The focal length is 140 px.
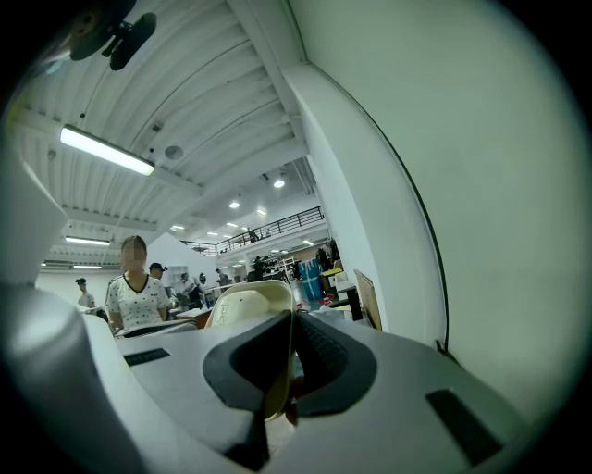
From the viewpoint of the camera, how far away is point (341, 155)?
0.500 m

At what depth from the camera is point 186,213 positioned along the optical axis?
2344 mm

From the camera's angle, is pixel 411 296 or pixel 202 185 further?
pixel 202 185

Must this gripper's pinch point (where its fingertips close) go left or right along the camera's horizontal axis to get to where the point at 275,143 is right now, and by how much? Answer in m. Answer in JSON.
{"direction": "left", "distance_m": 0.313}

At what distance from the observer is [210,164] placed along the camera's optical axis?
1804 mm

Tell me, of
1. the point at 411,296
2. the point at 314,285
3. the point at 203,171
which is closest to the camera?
the point at 411,296

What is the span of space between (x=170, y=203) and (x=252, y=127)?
2.122m

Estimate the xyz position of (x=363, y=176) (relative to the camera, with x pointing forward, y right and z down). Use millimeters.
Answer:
(470, 250, -230)

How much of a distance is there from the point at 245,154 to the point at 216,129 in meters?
0.610

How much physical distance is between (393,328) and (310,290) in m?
2.727

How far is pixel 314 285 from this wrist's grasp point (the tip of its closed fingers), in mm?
3068

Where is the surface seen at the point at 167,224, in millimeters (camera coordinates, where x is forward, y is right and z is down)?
(2442, -2846, -289)

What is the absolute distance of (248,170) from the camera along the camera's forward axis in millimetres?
2007

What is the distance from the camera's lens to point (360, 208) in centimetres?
46.1

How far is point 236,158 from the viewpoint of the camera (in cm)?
190.4

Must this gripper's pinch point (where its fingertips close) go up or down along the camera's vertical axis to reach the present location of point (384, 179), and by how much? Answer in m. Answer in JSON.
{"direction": "up", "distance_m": 0.271}

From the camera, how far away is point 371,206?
0.452m

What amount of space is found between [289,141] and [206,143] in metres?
1.174

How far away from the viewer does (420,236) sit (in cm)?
39.4

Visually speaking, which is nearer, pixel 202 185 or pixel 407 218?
pixel 407 218

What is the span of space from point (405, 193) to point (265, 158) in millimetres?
2045

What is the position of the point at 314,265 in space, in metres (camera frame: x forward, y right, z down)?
(3.097, 0.422, 0.627)

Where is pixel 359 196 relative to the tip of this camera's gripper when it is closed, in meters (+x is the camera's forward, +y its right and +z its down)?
(0.359, 0.234, -0.200)

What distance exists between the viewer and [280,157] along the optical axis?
1.927 metres

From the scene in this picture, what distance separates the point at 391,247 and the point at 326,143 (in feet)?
1.681

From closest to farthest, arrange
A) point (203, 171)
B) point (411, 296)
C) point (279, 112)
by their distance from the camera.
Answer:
point (411, 296) < point (279, 112) < point (203, 171)
